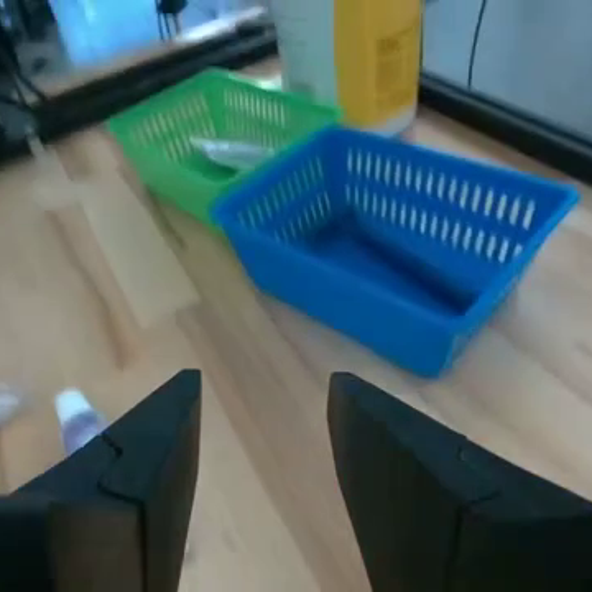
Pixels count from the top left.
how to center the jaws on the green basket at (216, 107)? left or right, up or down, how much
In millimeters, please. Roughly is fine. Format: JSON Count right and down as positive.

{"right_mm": -18, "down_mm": -49}

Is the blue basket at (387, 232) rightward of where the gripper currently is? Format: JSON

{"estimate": true}

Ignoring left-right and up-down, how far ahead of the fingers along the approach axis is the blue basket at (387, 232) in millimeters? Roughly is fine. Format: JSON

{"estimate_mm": 235}

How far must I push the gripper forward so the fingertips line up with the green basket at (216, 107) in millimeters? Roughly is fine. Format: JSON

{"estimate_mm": 383}

